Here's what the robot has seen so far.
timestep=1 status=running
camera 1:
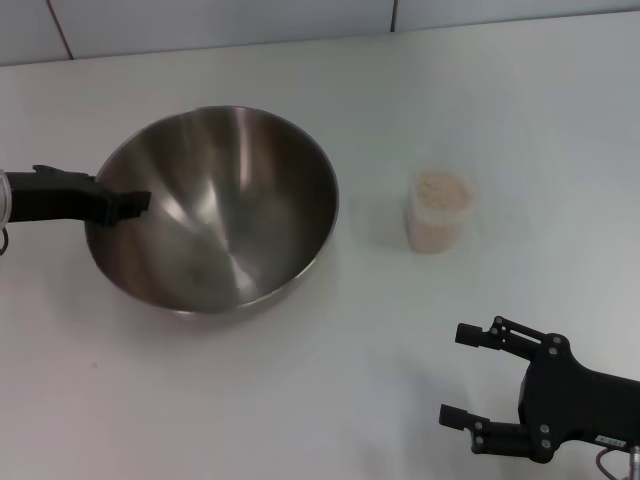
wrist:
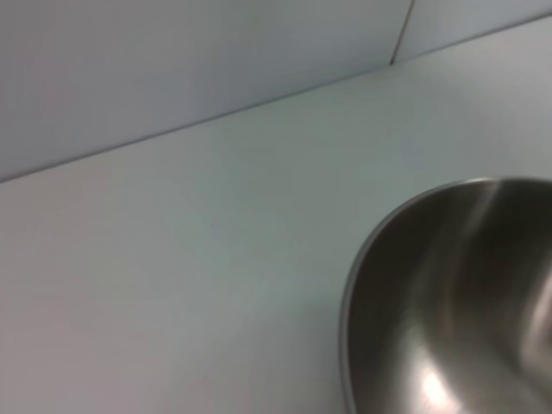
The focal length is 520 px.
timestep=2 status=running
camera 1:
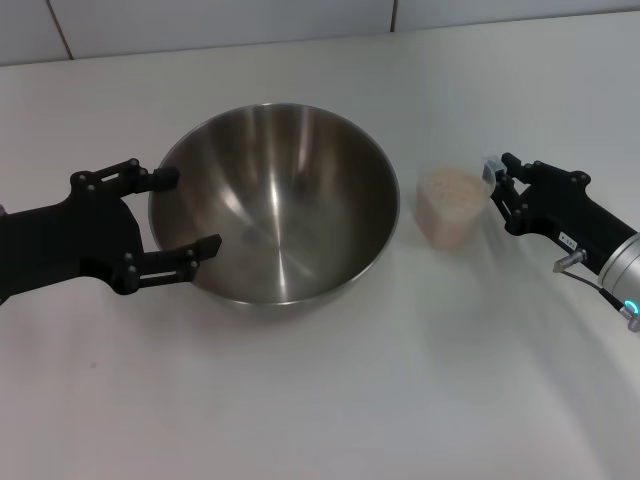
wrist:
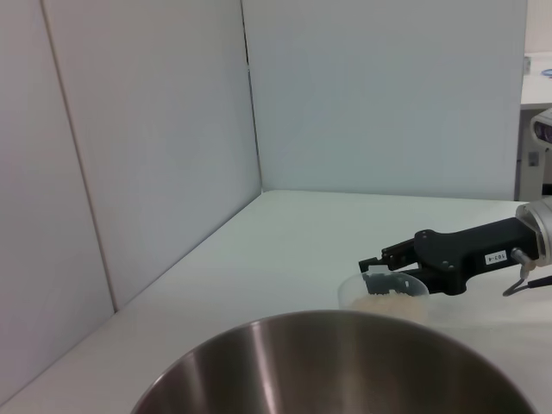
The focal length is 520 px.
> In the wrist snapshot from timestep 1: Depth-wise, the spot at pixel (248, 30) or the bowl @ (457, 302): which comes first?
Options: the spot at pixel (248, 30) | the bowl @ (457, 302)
the bowl @ (457, 302)
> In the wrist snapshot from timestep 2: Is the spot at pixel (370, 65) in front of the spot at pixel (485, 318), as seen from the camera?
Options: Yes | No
No
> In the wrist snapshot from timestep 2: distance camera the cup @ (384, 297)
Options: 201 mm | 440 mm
440 mm
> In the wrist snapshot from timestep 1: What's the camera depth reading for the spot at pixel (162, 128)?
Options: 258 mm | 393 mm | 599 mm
393 mm
